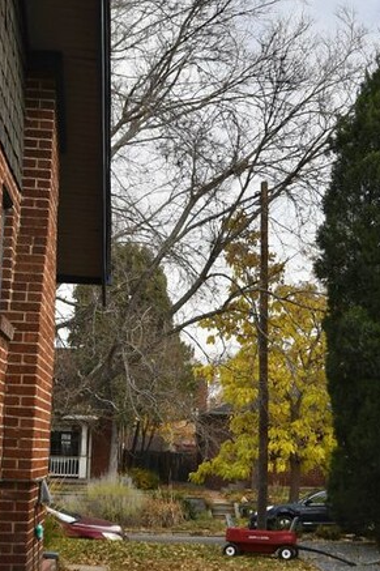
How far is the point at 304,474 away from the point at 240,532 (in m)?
28.2

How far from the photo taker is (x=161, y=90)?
24.3m

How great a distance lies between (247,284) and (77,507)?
23.3 ft

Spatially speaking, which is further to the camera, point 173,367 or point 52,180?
point 173,367

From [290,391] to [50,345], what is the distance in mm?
22281

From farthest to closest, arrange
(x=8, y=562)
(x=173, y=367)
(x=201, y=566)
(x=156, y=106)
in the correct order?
(x=173, y=367) > (x=156, y=106) > (x=201, y=566) > (x=8, y=562)

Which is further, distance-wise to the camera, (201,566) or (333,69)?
(333,69)

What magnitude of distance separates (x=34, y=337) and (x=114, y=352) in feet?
58.0

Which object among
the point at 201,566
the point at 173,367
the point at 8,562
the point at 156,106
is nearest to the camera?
the point at 8,562

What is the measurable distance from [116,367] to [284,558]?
1034cm

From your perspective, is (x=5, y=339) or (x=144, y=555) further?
(x=144, y=555)

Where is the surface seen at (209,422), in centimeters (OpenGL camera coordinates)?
(71, -501, -3693)

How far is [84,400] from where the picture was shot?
2978 cm

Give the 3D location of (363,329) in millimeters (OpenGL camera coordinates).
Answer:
(3677, -934, -21351)

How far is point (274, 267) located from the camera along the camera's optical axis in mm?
25903

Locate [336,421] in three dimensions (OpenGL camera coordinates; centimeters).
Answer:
(318, -295, -2181)

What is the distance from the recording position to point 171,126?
24.3 meters

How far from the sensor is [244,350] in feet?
103

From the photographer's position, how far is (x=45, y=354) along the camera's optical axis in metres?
9.51

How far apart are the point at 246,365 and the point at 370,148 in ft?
34.0

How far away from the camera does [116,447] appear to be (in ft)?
107

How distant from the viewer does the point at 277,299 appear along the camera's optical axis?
2444 centimetres

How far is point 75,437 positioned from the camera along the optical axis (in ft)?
151
